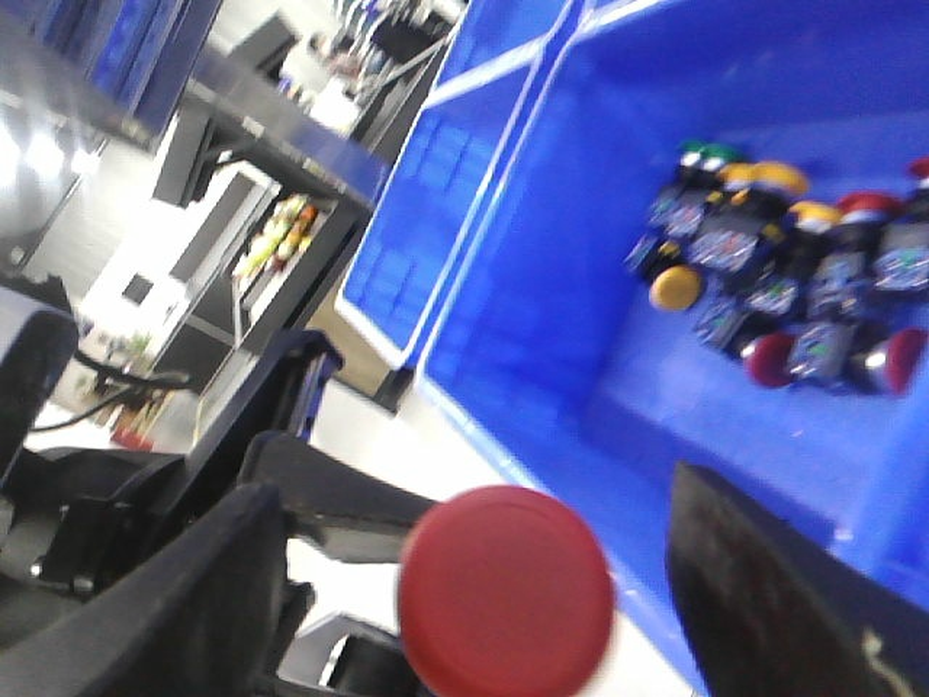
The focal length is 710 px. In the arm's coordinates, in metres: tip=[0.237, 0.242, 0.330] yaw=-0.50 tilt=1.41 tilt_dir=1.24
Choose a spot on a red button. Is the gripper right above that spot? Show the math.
Red button: pixel (504, 574)
Where the gripper would land: (521, 554)
Gap right in the picture ≈ -0.004 m
Gap up in the picture ≈ -0.002 m
Picture right, in the arm's axes = (cos(yaw), sin(yaw)) = (cos(-0.50), sin(-0.50)) = (0.878, -0.479)
Picture up, in the arm's axes = (-sin(yaw), cos(yaw)) = (0.479, 0.878)
Move = gap right · picture right + gap up · picture up = -0.004 · (0.878, -0.479) + (-0.002) · (0.479, 0.878) = (-0.004, 0.000) m
Goal = tip + move = (0.237, 0.242) + (-0.004, 0.000) = (0.233, 0.242) m
Length of the move = √((-0.004)² + 0.000²) = 0.004 m
Lined up (within 0.02 m)? 0.004 < 0.02, so yes
